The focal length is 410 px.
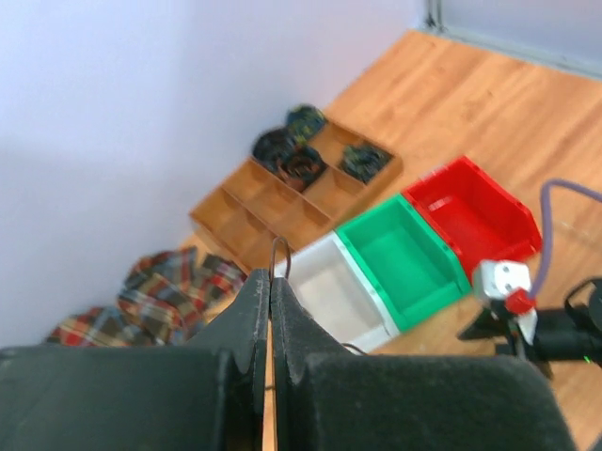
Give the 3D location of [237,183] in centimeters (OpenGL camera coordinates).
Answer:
(-13.6, 8.8, -85.4)

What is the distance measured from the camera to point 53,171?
593 mm

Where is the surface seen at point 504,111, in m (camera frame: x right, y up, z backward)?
(0.381, 0.215, -0.791)

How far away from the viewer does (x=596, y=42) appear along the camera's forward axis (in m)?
0.806

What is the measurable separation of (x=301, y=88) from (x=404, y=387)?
877 millimetres

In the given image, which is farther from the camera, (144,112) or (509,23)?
(509,23)

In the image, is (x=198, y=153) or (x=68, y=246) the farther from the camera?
(x=198, y=153)

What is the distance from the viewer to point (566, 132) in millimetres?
730

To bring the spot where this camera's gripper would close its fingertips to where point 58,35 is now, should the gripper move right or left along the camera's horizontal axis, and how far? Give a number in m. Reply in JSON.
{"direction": "left", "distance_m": 0.307}

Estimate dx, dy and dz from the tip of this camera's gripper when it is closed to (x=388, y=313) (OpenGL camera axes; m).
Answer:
(0.136, -0.106, -0.441)

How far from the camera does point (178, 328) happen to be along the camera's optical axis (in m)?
0.719

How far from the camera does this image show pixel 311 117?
84.6 cm

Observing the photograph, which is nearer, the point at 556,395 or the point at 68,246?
the point at 556,395

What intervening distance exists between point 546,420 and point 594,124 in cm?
85.8

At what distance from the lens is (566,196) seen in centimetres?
66.9

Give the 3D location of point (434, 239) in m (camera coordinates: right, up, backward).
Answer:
(0.194, -0.020, -0.611)

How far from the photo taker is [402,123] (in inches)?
33.40

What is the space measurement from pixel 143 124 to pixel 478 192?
0.555 meters

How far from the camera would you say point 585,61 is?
2.773 feet

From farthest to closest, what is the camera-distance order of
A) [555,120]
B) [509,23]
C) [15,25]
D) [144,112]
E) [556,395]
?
[509,23], [555,120], [144,112], [556,395], [15,25]

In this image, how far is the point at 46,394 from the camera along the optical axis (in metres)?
0.030

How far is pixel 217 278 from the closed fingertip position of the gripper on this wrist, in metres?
0.636

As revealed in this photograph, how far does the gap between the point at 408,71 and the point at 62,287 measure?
0.839 m

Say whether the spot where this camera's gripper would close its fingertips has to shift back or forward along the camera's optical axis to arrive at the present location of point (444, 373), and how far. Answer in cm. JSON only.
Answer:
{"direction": "back", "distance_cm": 11.4}

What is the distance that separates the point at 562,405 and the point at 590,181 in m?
0.354

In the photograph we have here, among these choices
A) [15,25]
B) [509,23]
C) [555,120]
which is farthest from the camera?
[509,23]

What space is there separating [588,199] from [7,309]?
0.965 meters
